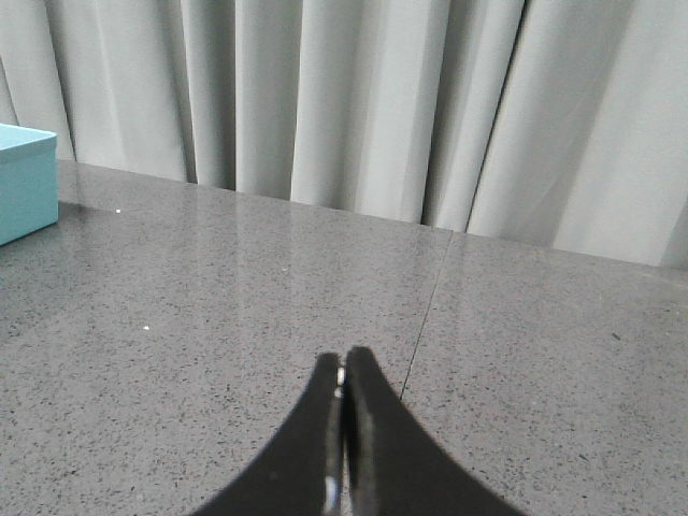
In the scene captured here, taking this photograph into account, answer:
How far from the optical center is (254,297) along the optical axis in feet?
1.63

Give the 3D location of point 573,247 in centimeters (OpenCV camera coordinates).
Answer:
(29.5, 0.3, 67.5)

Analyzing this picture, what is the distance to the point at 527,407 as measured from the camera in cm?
38.4

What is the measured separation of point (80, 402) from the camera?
35.5 centimetres

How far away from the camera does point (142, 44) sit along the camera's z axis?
2.368 feet

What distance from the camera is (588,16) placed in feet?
1.86

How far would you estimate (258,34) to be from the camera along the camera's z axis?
689 millimetres

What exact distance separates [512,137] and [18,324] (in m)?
0.53

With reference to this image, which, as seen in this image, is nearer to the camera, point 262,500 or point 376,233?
point 262,500

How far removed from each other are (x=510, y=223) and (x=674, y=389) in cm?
29.4

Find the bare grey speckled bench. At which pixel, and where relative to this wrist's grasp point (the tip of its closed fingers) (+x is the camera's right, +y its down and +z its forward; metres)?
[215, 355], offset (-0.100, 0.053, 0.294)

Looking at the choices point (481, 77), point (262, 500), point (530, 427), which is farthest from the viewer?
point (481, 77)

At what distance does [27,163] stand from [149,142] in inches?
9.61

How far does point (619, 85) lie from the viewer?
593 mm

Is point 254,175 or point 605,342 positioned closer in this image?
point 605,342

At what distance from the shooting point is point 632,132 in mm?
601

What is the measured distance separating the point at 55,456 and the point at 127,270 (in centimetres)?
23.6

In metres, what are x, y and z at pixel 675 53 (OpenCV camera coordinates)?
(0.349, -0.201, 0.556)
